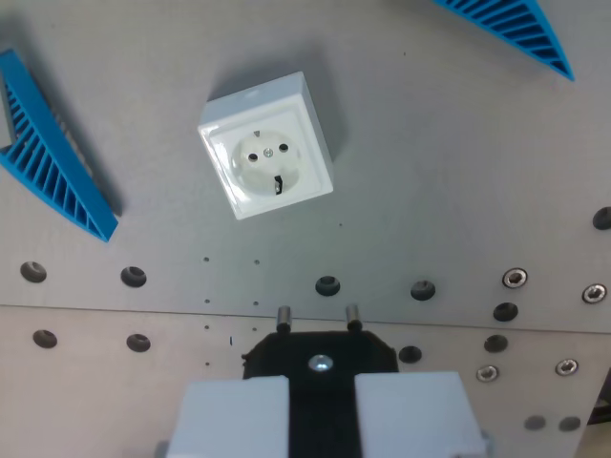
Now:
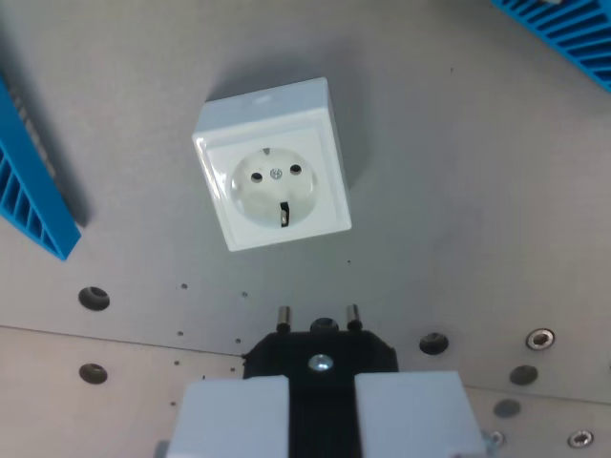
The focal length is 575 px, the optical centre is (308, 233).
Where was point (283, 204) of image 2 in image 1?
[276, 177]
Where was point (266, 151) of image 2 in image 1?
[257, 133]
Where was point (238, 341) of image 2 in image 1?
[256, 303]
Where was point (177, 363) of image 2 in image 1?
[206, 327]
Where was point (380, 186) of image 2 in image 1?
[358, 157]
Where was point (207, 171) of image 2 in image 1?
[212, 155]
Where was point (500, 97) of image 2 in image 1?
[448, 72]
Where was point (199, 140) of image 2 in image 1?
[202, 131]
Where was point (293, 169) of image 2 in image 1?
[281, 147]
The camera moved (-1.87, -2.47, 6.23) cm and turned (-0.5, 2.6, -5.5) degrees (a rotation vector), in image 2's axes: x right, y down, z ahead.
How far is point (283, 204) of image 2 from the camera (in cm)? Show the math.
Same point in image 1: (276, 177)
Lens distortion: small
With the camera's turn undone = (276, 177) rotated by (0.5, -2.6, 5.5) degrees = (256, 168)
Parallax in y = 168 - 204 = -36 px
Pixels from centre = 168 - 233 = -65 px
Depth = (focal length * move down - pixels from centre * move ahead) / parallax = (575 * (-2.47) - (-65) * 6.23) / (-36) = (-1420.25 - (-404.95)) / (-36) = -1015.3 / (-36) = 28.2 cm
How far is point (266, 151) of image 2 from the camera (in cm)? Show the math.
Same point in image 1: (257, 133)
Lens distortion: small
With the camera's turn undone = (257, 133) rotated by (0.5, -2.6, 5.5) degrees = (241, 122)
Parallax in y = 122 - 151 = -29 px
Pixels from centre = 122 - 233 = -111 px
Depth = (focal length * move down - pixels from centre * move ahead) / parallax = (575 * (-2.47) - (-111) * 6.23) / (-29) = (-1420.25 - (-691.53)) / (-29) = -728.72 / (-29) = 25.1 cm
